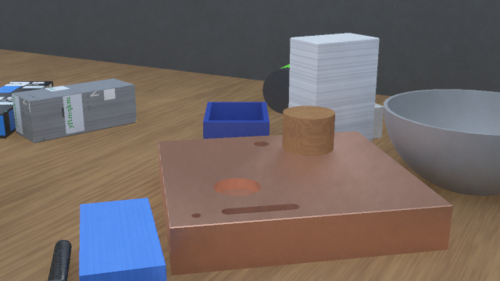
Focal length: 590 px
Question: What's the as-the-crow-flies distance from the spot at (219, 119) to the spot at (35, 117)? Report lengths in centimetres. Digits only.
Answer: 18.1

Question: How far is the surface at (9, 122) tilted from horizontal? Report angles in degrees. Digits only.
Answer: 90

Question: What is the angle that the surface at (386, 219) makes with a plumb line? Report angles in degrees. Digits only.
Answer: 0

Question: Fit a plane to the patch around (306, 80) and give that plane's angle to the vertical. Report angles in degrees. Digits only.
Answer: 0

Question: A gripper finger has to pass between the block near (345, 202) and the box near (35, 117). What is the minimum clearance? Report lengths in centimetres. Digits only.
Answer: 15.3

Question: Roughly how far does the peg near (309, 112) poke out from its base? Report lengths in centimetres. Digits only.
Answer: 2.9

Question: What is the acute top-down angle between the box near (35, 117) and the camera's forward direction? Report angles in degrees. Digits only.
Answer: 48

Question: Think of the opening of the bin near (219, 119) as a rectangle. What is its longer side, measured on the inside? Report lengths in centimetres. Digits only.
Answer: 6.9

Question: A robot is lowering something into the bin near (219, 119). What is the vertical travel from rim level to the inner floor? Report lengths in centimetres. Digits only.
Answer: 2.4

